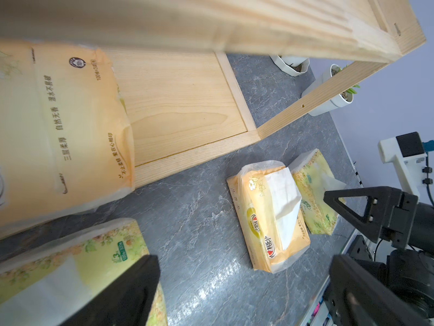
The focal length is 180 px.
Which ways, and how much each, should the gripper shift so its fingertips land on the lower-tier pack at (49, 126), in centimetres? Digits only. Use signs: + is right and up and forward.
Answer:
-14.2, +4.8, +6.9
